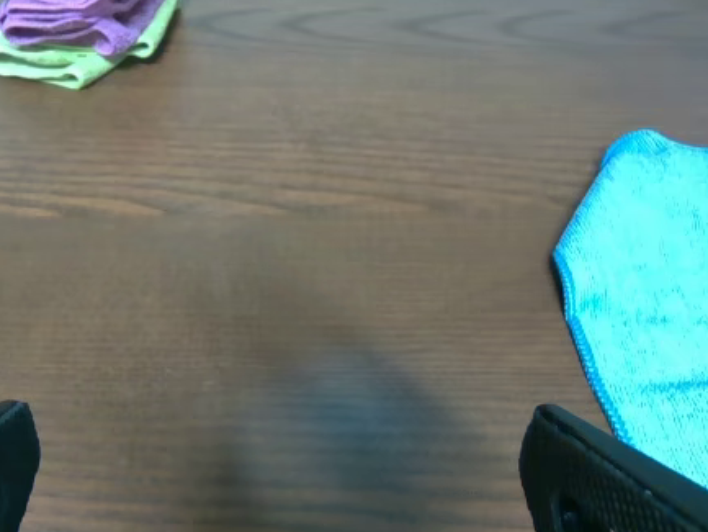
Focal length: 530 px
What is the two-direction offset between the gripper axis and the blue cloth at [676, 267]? It's 8.9 inches to the right and 2.8 inches down.
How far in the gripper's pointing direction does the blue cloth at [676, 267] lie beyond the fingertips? 7.5 inches from the fingertips.
